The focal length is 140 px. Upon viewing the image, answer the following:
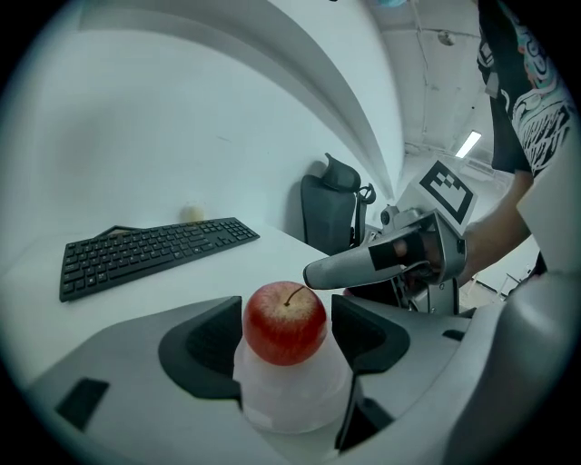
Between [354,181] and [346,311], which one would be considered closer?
[346,311]

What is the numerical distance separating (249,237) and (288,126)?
49.6 centimetres

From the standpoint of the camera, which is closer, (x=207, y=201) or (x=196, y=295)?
(x=196, y=295)

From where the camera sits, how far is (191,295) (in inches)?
6.57

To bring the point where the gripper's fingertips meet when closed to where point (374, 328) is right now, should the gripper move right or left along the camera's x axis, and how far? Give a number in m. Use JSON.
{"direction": "right", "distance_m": 0.030}

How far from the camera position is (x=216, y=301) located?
70 millimetres

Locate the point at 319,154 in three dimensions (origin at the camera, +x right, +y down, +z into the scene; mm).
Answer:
(160, -430, 709)

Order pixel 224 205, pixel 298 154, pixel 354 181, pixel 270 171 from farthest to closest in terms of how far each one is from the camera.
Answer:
pixel 354 181 > pixel 298 154 > pixel 270 171 > pixel 224 205

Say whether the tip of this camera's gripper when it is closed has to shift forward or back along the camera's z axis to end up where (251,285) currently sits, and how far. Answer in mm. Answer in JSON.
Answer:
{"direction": "forward", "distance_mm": 123}

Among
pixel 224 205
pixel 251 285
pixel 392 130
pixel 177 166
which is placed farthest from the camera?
pixel 392 130

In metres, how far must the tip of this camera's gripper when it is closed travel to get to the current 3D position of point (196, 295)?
0.167

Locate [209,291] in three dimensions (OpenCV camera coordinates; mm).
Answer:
(-128, 96, 187)

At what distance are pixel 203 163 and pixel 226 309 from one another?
440mm

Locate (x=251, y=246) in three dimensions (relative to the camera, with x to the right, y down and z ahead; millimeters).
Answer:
(-108, 43, 363)

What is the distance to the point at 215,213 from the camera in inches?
17.14

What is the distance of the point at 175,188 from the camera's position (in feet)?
1.042

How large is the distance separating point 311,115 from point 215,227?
2.250ft

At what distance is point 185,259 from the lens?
0.709ft

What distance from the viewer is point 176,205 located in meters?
0.335

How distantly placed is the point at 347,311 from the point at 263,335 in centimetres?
5.3

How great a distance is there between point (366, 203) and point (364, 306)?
1.279 meters

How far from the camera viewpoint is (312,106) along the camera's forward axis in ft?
1.790

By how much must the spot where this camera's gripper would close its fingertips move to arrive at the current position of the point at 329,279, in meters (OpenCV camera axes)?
(0.022, -0.016, -0.011)

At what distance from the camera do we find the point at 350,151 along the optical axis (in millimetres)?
958

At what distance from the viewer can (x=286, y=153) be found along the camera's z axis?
0.555m

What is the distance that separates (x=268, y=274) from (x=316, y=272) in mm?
194

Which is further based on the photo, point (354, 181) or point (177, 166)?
point (354, 181)
